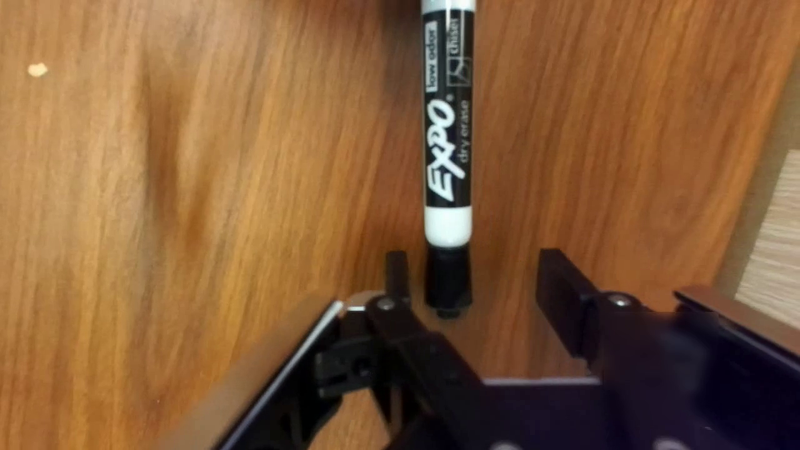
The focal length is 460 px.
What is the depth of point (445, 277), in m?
0.158
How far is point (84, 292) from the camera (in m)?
0.162
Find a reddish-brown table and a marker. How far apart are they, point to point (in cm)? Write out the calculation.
Reddish-brown table: pixel (219, 262), depth: about 16.4 cm
Marker: pixel (449, 150), depth: about 14.6 cm
Offset across the image: about 8.9 cm
Depth offset = 16.4 - 14.6 = 1.8 cm
Total distance = sqrt(offset across the image^2 + depth offset^2) = sqrt(8.9^2 + 1.8^2) = 9.1 cm
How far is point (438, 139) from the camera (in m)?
0.146
